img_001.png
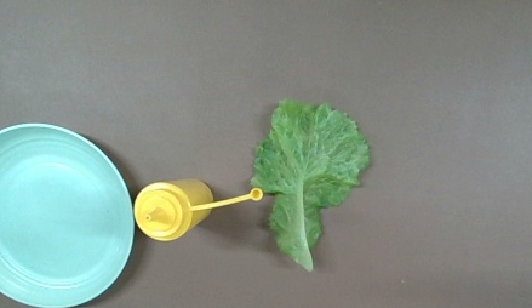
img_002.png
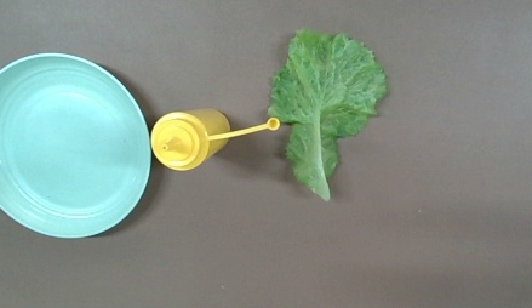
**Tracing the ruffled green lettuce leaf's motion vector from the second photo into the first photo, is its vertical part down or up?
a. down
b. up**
a

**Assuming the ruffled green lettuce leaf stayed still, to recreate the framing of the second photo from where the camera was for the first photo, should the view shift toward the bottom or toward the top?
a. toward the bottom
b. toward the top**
a

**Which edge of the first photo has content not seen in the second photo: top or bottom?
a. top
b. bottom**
a

